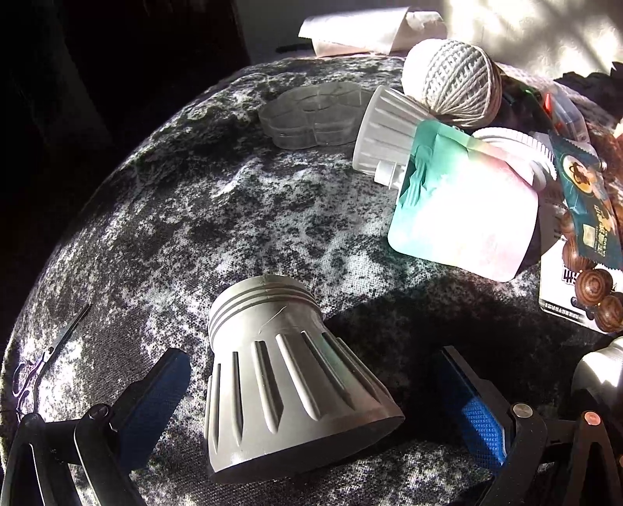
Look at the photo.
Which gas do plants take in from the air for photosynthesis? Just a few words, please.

Carbon dioxide

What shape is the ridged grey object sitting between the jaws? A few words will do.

A tapered, cone-like cylinder

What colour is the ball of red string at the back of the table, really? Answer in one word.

White

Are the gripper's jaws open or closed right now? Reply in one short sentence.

The gripper's jaws are open.

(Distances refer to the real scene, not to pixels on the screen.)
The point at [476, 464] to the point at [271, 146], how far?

It comes to 23.3 cm.

